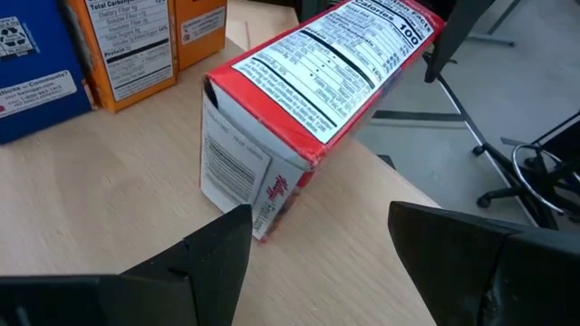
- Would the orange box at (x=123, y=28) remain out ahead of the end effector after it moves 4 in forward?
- Nope.
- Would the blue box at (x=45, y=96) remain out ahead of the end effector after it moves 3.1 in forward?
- Nope.
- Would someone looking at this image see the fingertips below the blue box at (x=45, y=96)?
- Yep.
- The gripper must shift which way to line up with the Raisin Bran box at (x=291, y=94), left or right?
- Left.
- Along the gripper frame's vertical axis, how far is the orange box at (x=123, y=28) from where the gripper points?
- 2.7 in up.
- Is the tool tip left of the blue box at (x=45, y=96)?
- Nope.
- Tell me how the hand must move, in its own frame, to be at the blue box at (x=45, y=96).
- 4.9 in left, 1.6 in up, 1.5 in forward.
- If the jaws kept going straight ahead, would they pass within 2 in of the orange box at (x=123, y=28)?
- Nope.
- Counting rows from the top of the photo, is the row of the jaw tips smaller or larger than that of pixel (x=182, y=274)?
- Smaller.
